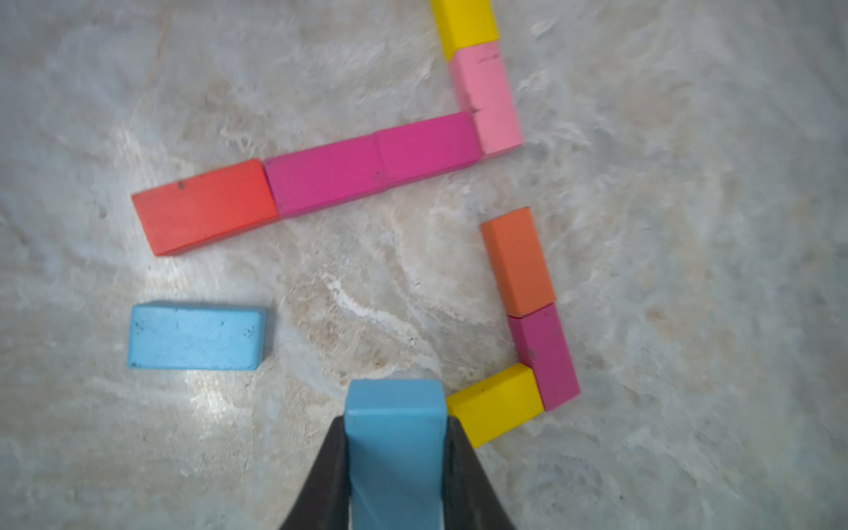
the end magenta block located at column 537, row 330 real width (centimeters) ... 3
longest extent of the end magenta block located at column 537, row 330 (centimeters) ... 6
